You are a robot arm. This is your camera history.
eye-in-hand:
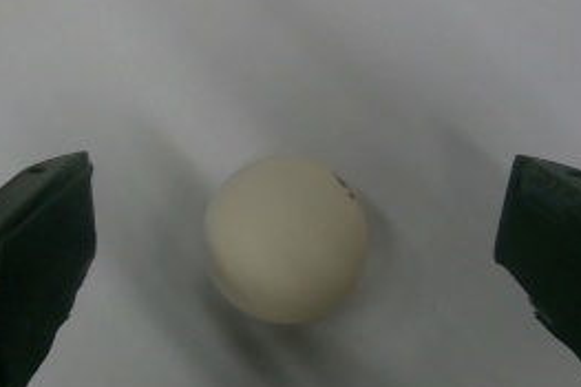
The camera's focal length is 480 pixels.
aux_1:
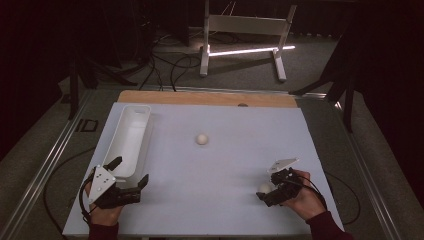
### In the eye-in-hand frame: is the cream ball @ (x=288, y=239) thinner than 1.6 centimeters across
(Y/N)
N.

